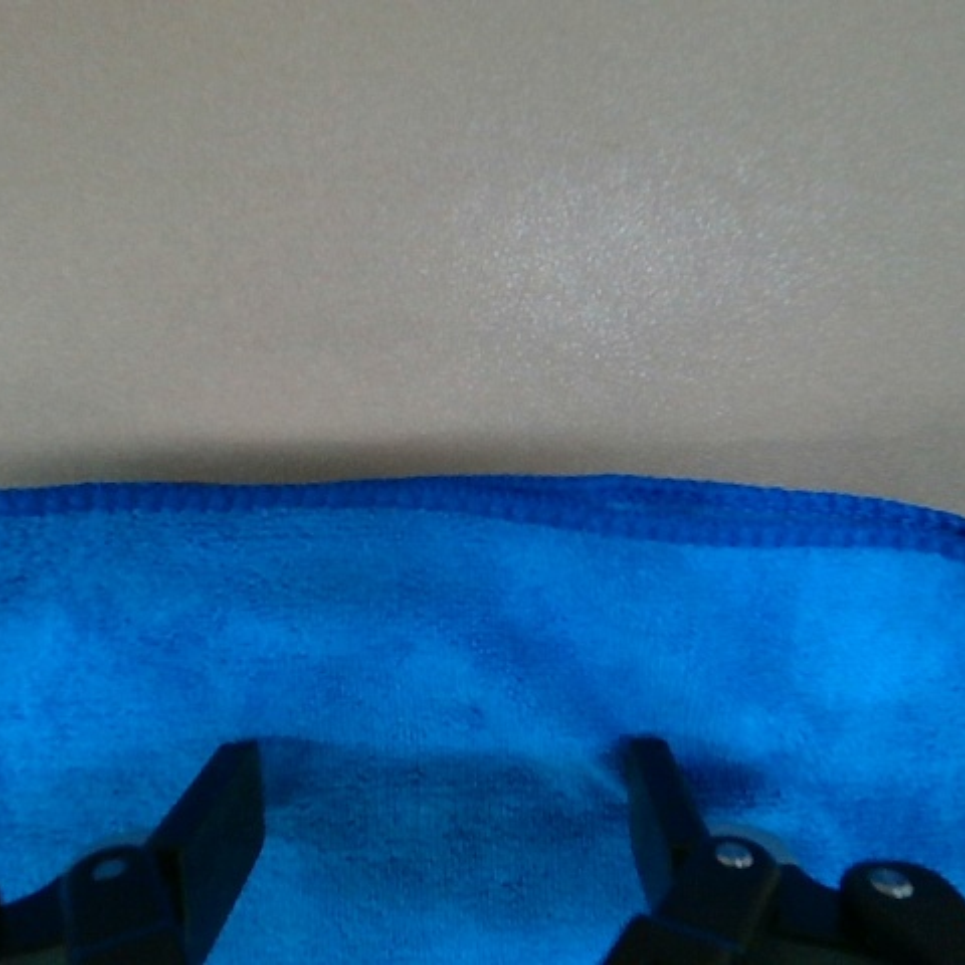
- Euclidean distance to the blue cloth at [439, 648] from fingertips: 3.7 cm
